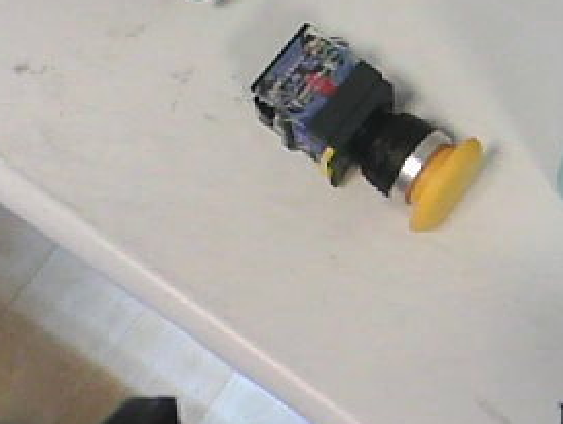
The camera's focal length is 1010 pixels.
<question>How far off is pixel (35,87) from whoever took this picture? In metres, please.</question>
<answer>0.387 m</answer>
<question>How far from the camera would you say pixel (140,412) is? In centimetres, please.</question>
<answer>10.8 cm</answer>
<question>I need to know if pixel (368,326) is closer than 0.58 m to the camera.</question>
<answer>Yes</answer>
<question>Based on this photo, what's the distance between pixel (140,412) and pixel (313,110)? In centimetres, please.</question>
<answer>24.8 cm</answer>
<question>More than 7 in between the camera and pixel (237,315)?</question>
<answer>Yes</answer>
